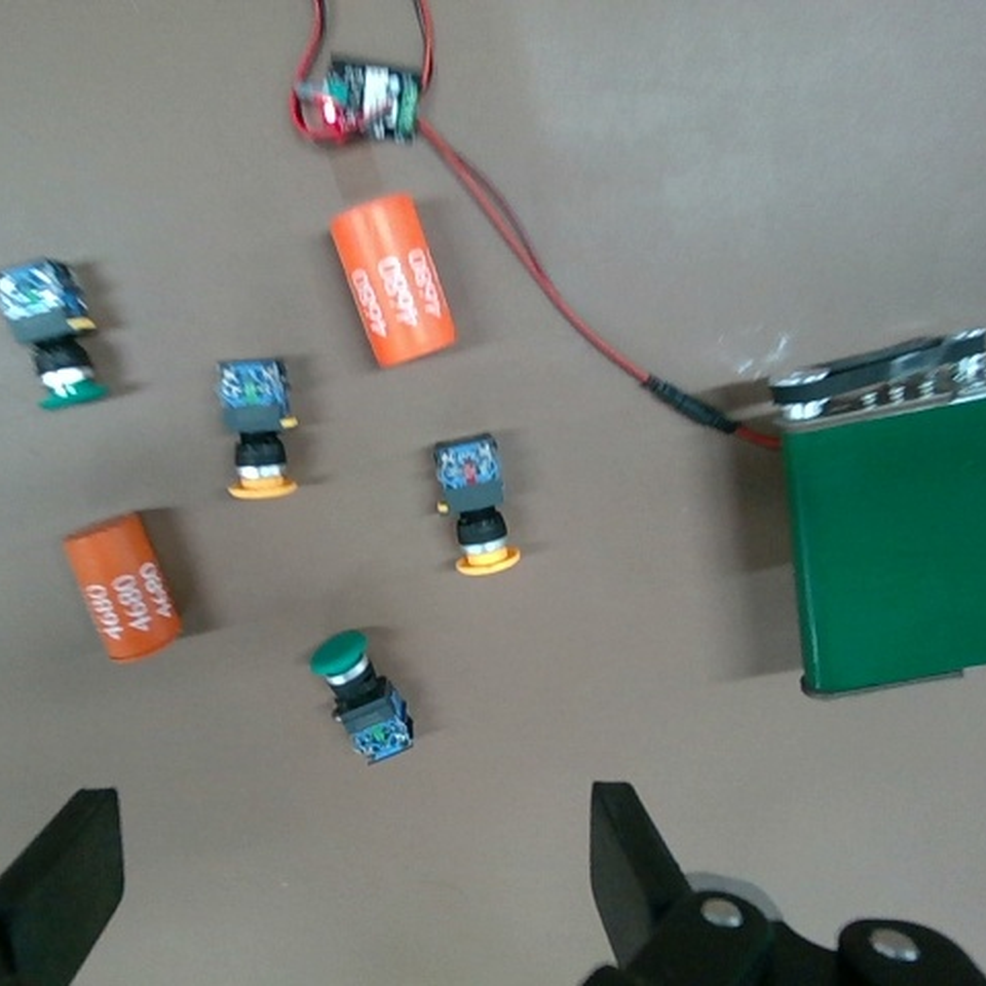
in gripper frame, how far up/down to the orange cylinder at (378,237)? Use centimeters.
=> up by 17.5 cm
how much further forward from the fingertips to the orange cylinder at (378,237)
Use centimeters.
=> 25.6 cm
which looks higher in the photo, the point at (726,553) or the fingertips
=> the point at (726,553)
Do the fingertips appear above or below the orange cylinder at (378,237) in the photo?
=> below
